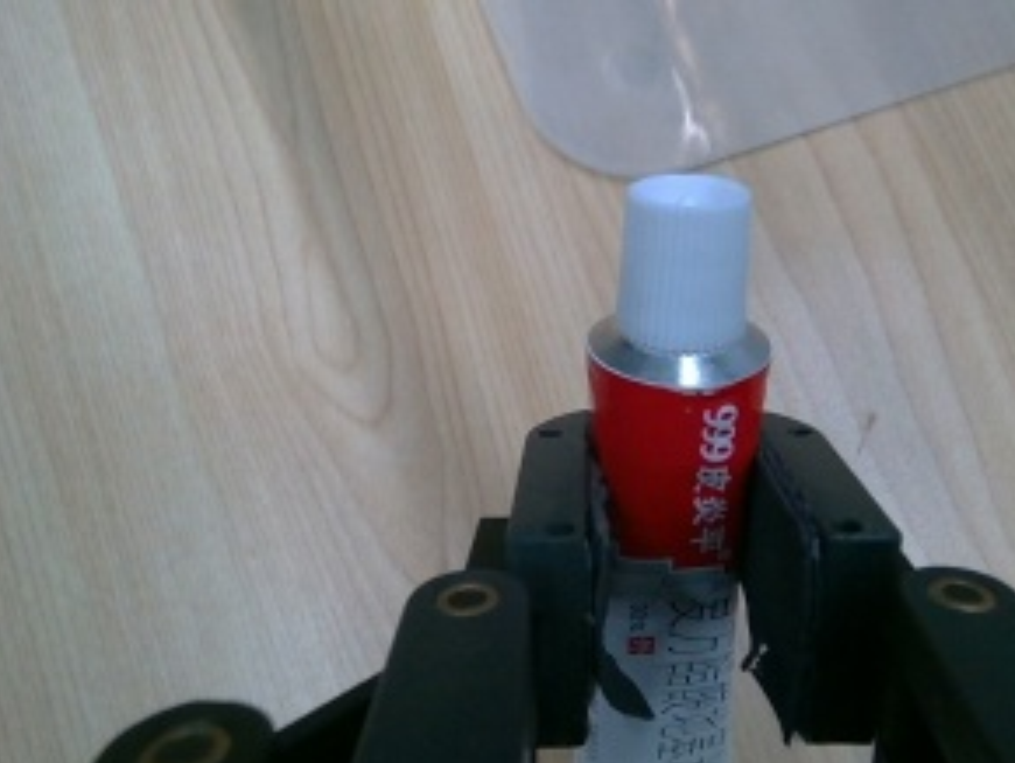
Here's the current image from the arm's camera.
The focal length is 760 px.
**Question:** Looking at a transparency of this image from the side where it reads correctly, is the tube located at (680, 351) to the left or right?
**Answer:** Right

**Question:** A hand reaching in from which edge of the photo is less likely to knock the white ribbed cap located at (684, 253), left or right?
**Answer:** Left

